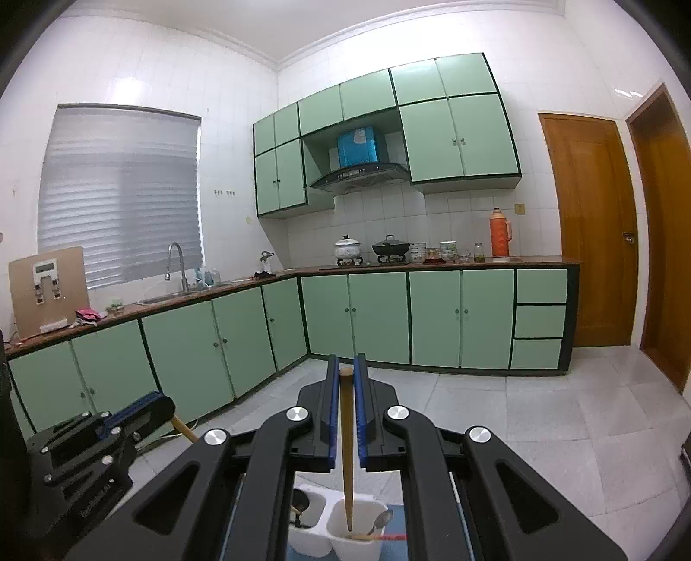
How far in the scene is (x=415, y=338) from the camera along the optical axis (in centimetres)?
182.8

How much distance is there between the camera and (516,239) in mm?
1789

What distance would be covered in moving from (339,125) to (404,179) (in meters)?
0.728

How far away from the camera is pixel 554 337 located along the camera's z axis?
131.6cm

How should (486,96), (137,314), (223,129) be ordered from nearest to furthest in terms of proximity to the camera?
(137,314) → (486,96) → (223,129)

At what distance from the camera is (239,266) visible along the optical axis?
2299 millimetres

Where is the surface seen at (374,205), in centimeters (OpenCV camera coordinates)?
(26.4, -81.8, 233.7)

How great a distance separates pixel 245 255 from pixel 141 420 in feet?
8.020

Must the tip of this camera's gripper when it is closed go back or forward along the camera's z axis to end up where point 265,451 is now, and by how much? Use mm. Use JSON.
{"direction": "back", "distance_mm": 71}

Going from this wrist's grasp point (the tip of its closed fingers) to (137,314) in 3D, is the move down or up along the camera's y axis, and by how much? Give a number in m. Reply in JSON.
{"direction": "down", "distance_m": 0.068}

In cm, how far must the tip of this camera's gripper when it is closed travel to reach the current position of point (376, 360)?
197.4

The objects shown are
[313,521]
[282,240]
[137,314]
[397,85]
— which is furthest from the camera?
[282,240]

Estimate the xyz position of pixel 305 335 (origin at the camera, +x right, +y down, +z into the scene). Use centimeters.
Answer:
(-35.3, 36.2, 231.3)

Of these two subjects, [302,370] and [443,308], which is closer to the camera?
[443,308]

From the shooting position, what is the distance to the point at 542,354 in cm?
137.7

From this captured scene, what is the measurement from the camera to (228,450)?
0.193 ft

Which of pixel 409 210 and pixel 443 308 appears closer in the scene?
pixel 443 308

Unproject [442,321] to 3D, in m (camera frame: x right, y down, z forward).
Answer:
(0.658, 0.183, 1.704)

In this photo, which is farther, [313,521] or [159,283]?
[159,283]

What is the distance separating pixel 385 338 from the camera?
76.73 inches

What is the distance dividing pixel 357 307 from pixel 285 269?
997 millimetres

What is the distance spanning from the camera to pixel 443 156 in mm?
1545

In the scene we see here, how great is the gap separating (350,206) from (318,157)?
57.3 centimetres

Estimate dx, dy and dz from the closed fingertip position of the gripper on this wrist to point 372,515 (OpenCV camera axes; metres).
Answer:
(0.034, 0.253, 0.126)

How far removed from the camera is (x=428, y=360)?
181.2 centimetres

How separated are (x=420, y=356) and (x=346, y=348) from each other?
61.5 centimetres

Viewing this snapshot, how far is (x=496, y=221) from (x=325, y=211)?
168.5 cm
